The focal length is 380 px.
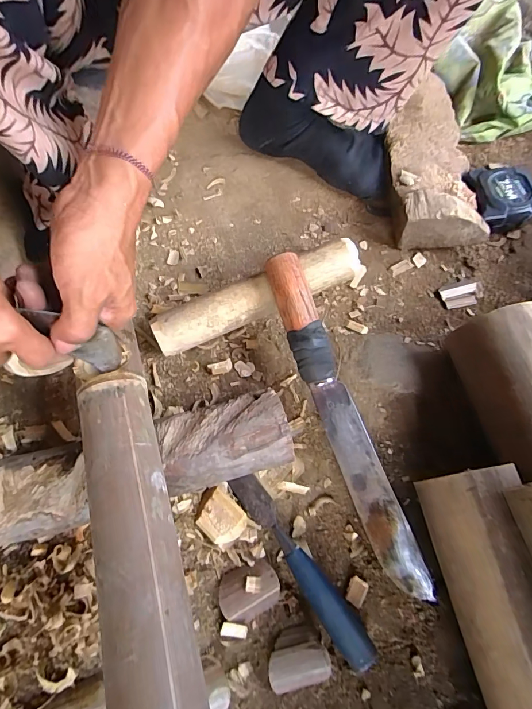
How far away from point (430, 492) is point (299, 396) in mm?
153

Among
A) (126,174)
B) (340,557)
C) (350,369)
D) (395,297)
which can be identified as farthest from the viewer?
(395,297)

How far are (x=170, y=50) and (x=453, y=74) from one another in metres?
0.526

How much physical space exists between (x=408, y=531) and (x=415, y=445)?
85 mm

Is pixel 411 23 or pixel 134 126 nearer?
pixel 134 126

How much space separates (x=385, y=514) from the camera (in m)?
0.352

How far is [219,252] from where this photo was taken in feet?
1.588

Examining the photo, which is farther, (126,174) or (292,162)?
(292,162)

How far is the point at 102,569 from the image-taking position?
0.798 ft

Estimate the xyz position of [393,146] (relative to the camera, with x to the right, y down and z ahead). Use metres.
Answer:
(0.169, -0.276, 0.515)

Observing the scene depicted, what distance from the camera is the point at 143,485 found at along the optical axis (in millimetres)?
273

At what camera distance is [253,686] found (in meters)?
0.308

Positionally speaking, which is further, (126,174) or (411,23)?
(411,23)

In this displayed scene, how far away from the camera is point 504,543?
281 mm

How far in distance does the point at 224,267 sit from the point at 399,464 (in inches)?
11.89

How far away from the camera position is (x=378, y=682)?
1.022ft

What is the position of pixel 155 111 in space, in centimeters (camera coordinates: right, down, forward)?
(-7.0, -15.4, 24.3)

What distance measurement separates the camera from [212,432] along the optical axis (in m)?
0.336

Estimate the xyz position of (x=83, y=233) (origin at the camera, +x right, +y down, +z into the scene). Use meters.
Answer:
(-0.112, -0.074, 0.233)

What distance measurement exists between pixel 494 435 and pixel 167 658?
12.29 inches

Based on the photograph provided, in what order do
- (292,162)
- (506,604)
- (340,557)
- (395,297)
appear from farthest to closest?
(292,162) → (395,297) → (340,557) → (506,604)

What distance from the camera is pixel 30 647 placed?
0.312 m

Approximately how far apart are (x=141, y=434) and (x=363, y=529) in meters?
0.225
